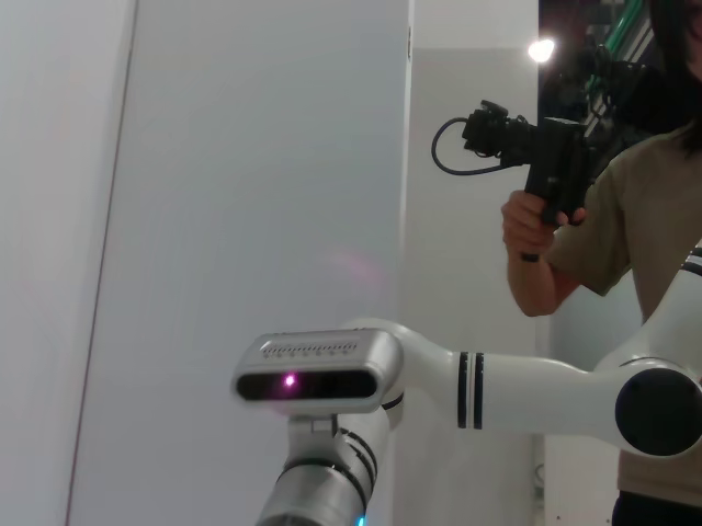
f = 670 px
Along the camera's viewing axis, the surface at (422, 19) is 203.5 centimeters out.
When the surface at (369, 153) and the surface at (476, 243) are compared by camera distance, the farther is the surface at (476, 243).
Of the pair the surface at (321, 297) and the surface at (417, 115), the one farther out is the surface at (417, 115).
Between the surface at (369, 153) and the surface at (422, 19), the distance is 131.7 centimeters.
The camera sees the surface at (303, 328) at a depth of 83.7 centimeters.
